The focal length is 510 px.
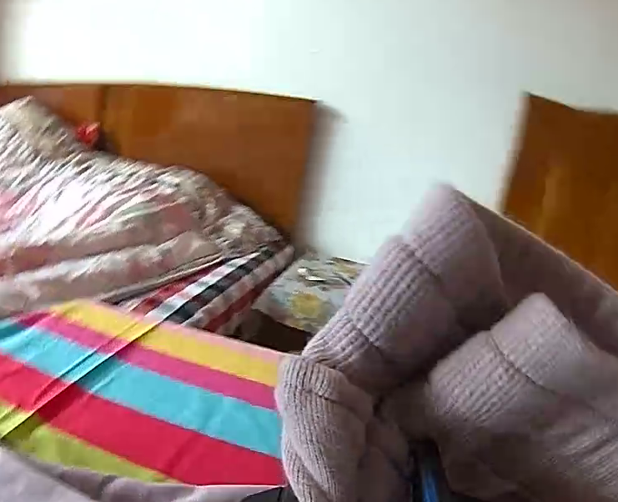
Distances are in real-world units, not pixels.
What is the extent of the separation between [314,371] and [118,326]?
52.5 centimetres

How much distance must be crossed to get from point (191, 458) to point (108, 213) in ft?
3.655

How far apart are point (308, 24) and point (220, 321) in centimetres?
99.0

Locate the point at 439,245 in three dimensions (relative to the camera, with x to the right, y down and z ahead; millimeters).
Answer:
(27, -1, 104)

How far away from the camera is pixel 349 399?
10.3 cm

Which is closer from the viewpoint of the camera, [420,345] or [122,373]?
[420,345]

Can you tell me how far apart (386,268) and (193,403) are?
1.297ft

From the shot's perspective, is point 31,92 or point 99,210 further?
point 31,92

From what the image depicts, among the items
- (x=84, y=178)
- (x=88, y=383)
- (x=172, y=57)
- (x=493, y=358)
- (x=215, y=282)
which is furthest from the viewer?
(x=172, y=57)

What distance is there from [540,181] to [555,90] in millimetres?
317

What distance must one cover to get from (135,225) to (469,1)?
1.173 metres

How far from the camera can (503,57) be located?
142.1 centimetres

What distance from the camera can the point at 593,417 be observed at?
0.096 m

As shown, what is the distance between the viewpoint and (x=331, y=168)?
164.6 centimetres

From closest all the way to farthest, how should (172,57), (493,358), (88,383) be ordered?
(493,358) → (88,383) → (172,57)

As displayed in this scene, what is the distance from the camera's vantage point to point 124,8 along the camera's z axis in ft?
5.589

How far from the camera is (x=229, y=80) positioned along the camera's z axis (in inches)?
65.61

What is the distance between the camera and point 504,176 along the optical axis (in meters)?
1.494

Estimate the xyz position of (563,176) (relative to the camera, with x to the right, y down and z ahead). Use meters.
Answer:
(0.711, -0.232, 1.324)

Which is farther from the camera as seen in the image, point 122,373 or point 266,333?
point 266,333

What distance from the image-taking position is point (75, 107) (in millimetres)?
1775

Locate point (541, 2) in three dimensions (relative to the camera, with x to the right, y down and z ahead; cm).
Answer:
(68.6, -80.0, 134.8)

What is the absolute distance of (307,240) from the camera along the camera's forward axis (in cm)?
172.4
